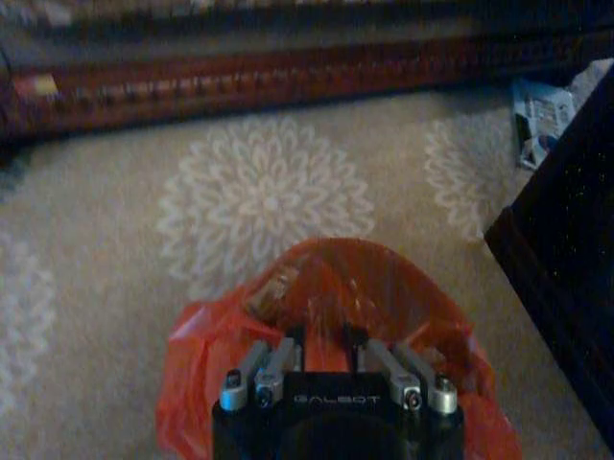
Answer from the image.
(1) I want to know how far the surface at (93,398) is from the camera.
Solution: Approximately 17.7in.
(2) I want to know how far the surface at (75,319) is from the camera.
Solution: Approximately 19.6in.
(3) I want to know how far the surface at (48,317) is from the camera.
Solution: Approximately 19.5in.
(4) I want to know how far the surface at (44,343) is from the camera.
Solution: Approximately 18.7in.
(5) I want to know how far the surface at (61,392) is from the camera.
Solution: Approximately 17.6in.
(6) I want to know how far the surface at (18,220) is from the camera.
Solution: Approximately 22.4in.
